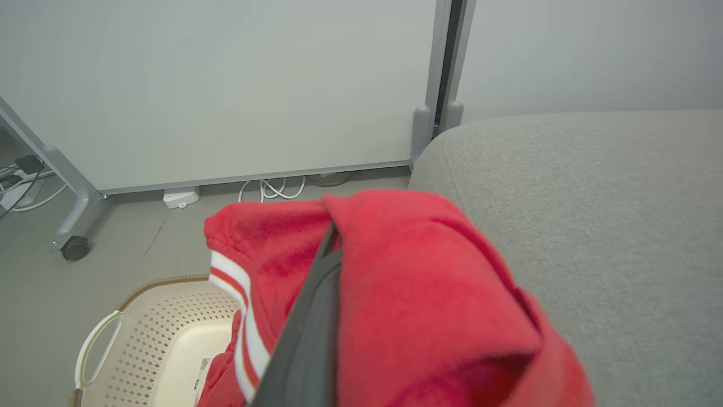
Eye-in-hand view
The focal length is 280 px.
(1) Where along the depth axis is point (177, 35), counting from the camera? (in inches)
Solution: 20.2 inches.
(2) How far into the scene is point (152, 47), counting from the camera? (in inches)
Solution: 20.6 inches.
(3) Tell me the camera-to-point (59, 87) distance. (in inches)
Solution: 22.0 inches.
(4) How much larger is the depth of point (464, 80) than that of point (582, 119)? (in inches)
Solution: 9.4 inches.
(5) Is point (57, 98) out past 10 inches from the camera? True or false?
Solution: True.
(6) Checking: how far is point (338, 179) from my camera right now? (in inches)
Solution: 33.2 inches.
